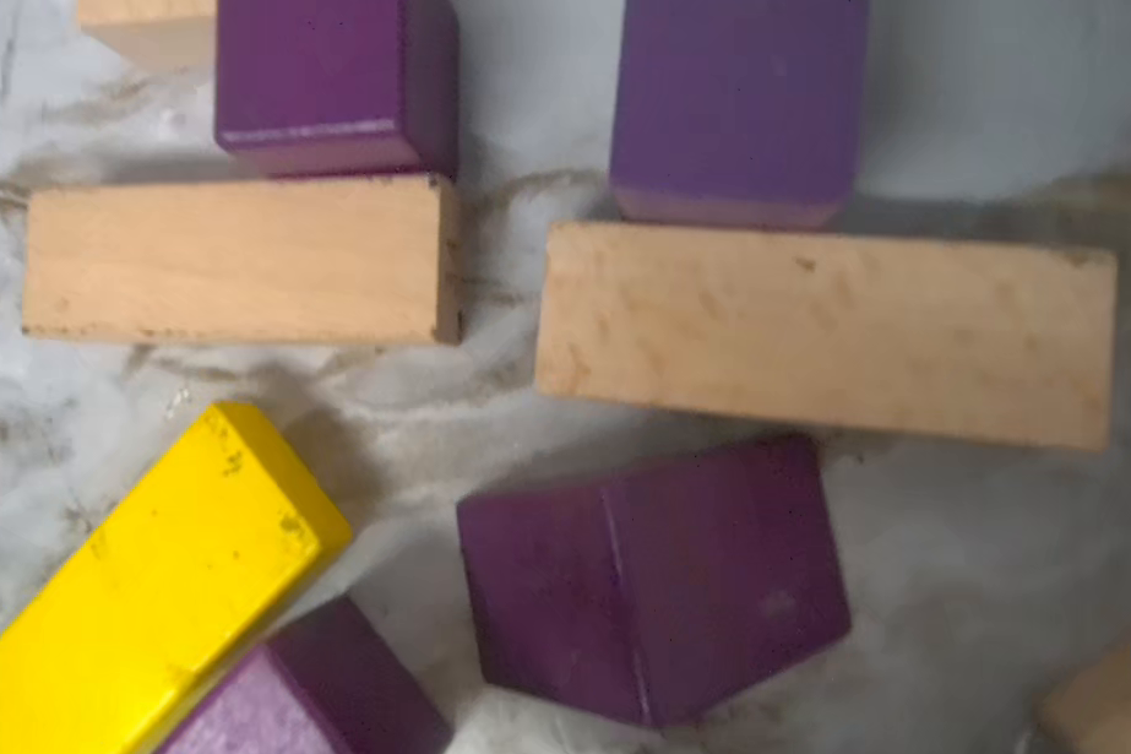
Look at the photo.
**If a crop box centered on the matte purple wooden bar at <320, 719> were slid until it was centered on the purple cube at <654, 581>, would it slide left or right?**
right

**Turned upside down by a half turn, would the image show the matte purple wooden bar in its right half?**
yes

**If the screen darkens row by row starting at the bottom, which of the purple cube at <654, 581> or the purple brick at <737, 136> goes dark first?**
the purple cube

